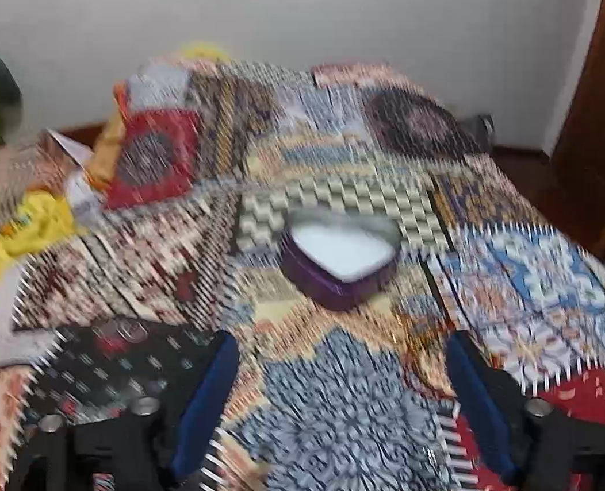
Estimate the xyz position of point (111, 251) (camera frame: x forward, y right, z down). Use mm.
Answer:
(294, -178, 5)

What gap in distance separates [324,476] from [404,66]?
1679 mm

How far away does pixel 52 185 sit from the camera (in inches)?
29.29

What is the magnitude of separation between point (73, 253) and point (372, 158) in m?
0.419

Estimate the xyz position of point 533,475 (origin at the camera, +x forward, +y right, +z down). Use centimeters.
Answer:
(4.7, 4.4, 4.6)

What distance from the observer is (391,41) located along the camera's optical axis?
1359 millimetres

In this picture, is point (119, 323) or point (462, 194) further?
point (462, 194)

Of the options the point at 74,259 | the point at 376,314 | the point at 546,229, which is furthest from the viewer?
the point at 546,229

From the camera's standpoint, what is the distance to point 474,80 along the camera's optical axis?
5.033 feet

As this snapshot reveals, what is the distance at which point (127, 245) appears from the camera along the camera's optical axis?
0.301 metres

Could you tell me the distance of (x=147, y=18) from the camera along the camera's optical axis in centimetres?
111.1

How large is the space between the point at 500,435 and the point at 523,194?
6.486 ft

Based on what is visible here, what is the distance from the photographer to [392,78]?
788mm

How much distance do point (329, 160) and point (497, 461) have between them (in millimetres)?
471

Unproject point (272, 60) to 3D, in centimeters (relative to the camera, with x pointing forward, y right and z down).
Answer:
(136.1, -14.6, -78.7)

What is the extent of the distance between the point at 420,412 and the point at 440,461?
0.116 feet

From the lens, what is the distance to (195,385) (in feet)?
0.282

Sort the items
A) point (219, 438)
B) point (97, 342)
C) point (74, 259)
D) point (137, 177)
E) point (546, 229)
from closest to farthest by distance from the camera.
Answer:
point (219, 438) < point (97, 342) < point (74, 259) < point (546, 229) < point (137, 177)

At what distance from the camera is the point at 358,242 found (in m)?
0.294

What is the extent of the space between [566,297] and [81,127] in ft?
3.508

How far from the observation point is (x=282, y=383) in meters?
0.215

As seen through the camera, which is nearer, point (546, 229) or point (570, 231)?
point (546, 229)

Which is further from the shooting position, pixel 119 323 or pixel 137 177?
pixel 137 177
